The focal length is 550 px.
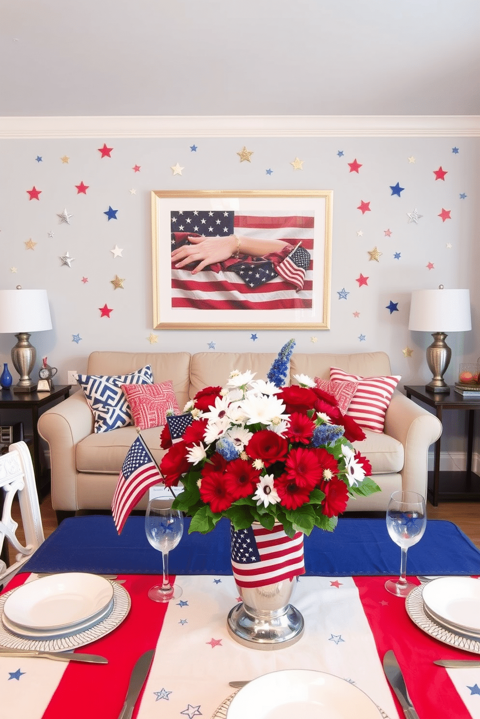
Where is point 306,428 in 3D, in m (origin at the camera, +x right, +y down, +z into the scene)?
(0.11, 0.11, 0.89)

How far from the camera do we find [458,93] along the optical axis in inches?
129

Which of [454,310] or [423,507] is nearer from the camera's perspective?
[423,507]

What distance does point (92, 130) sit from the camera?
3756 millimetres

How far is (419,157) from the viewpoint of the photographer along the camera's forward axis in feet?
12.4

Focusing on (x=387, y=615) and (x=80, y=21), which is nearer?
(x=387, y=615)

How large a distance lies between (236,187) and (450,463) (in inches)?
98.4

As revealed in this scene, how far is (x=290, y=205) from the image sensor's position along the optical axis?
3.80 meters

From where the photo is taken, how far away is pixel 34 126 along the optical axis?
3.75 meters

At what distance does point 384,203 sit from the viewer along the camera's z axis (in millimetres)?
3811

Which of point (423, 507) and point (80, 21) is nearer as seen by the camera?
point (423, 507)

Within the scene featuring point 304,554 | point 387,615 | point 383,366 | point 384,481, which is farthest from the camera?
point 383,366

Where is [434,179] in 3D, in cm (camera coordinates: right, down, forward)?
(135, -125, 379)

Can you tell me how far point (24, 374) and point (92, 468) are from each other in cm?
104

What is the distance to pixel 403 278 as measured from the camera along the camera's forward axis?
12.7 ft

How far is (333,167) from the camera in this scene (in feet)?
12.4

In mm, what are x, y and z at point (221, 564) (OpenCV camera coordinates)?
(-40, 456, 1220)

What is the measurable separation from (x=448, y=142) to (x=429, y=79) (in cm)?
80

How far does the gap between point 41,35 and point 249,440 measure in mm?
2528

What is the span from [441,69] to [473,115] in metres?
0.91

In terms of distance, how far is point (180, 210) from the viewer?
3.81 meters

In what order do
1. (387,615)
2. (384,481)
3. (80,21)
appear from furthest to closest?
(384,481) > (80,21) > (387,615)

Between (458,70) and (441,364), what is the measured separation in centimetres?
174
